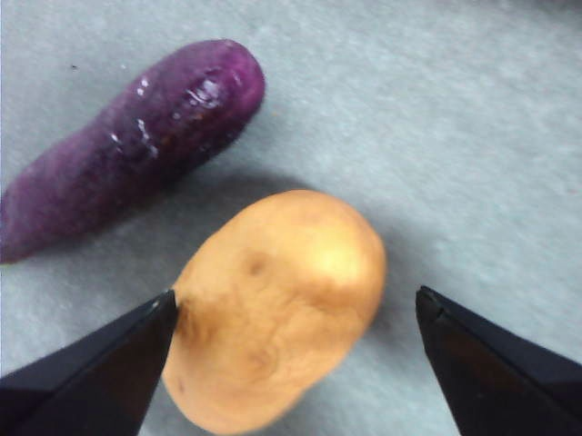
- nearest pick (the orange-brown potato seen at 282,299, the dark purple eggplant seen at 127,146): the orange-brown potato
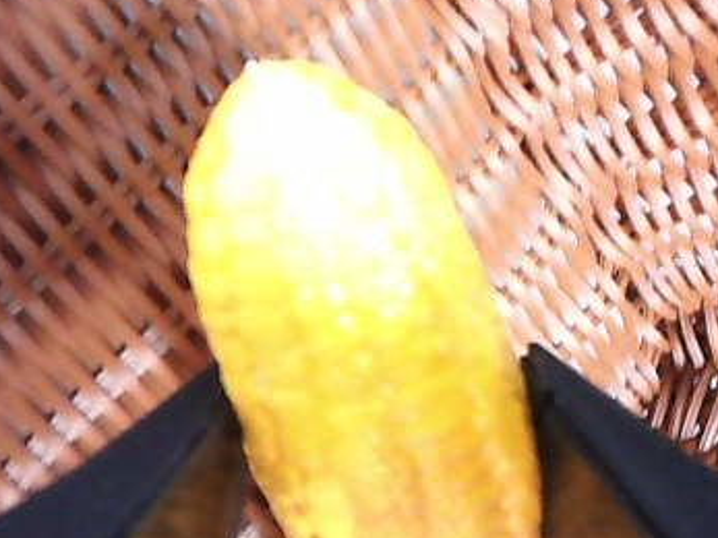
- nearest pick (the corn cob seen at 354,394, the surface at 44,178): the corn cob seen at 354,394
